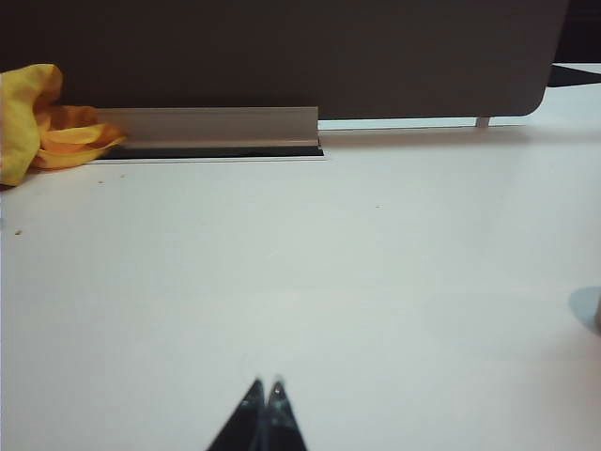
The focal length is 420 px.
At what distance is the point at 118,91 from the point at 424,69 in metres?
0.517

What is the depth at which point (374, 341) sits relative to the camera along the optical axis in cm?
32.2

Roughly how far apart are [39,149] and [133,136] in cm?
15.1

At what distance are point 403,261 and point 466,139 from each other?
0.425 m

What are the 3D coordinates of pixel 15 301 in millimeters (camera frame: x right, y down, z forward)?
(-249, 63, 364)

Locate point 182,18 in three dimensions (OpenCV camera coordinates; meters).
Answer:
(-0.193, -0.320, 0.657)

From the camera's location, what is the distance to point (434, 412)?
0.269 m

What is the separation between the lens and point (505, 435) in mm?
255

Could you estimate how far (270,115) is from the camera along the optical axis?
728mm

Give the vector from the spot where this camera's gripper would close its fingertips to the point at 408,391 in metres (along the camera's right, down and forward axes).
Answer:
(0.076, 0.071, 0.188)

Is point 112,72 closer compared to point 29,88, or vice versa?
point 29,88

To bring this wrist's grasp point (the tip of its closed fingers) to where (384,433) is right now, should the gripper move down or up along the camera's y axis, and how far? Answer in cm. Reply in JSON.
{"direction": "down", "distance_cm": 8.6}

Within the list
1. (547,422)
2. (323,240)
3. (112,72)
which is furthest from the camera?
(112,72)

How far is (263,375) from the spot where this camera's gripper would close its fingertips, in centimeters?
21.0

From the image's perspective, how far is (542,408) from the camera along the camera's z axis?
0.271m

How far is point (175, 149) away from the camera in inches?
27.57

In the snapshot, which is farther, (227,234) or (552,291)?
(227,234)

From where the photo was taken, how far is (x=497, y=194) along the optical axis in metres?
0.552

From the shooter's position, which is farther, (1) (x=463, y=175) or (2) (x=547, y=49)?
(2) (x=547, y=49)

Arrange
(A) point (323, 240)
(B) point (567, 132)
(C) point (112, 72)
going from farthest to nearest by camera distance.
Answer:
(B) point (567, 132) → (C) point (112, 72) → (A) point (323, 240)

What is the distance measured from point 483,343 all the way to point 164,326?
0.245m

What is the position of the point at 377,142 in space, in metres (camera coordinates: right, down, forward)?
(0.120, -0.146, 0.735)

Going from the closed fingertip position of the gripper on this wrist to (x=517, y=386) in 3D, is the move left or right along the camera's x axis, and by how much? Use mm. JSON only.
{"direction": "right", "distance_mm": 149}

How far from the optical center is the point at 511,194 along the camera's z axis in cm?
55.2

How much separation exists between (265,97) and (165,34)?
0.180m

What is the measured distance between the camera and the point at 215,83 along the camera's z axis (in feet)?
2.350

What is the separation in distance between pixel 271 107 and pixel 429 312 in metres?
0.490
